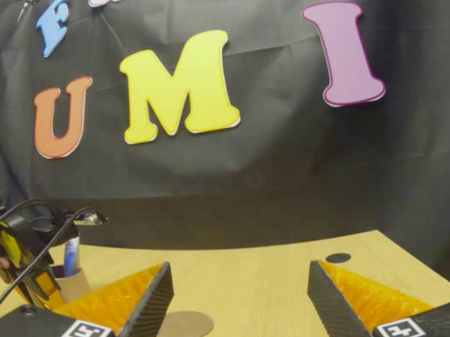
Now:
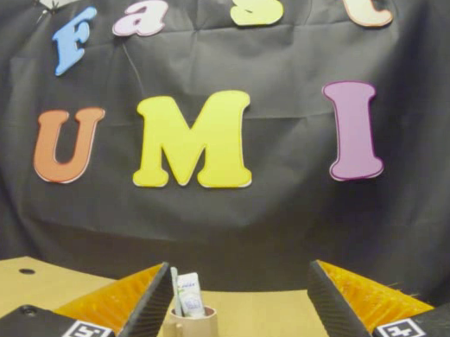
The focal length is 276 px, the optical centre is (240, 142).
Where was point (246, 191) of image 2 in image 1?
[237, 130]
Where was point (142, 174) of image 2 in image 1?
[132, 131]
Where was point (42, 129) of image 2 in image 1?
[38, 109]
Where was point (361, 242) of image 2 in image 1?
[374, 177]
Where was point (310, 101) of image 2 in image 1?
[292, 29]
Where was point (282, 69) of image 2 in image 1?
[258, 3]
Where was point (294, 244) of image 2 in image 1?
[297, 185]
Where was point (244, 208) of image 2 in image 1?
[238, 150]
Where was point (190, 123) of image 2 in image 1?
[171, 71]
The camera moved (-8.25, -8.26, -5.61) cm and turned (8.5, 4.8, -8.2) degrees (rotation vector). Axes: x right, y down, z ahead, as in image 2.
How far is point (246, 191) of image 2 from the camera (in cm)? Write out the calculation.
Same point in image 1: (237, 130)
Lens distortion: too large to triangulate
Depth ≈ 72.0 cm
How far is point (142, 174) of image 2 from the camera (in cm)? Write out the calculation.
Same point in image 1: (132, 131)
Lens distortion: too large to triangulate
Depth ≈ 79.4 cm
